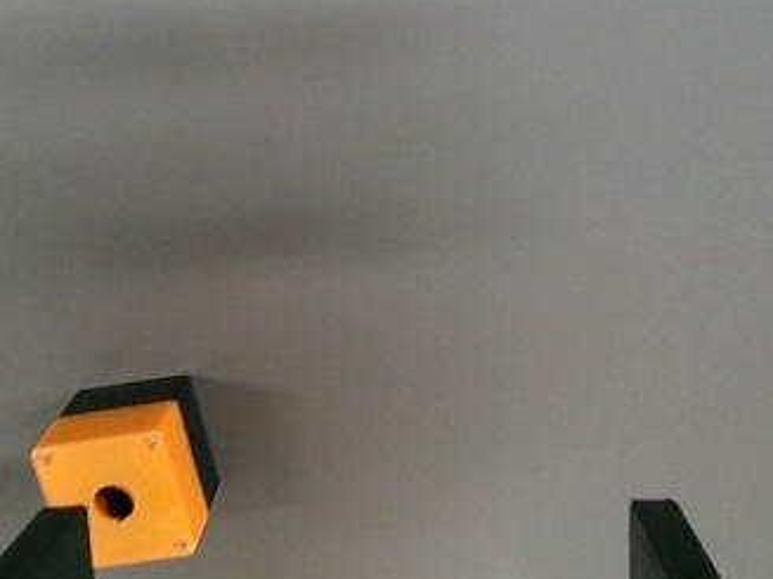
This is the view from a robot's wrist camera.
For my lab report, what is the width of the orange box in cm?
around 9.2 cm
